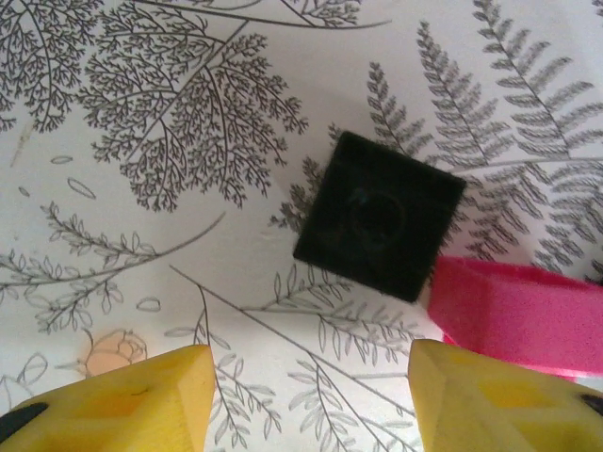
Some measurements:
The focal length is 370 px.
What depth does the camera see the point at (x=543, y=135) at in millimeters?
107 millimeters
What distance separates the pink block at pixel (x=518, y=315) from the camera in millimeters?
79 millimeters
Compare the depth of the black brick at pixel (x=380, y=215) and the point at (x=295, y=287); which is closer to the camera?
The black brick at pixel (x=380, y=215)
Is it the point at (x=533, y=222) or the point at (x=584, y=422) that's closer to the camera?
The point at (x=584, y=422)
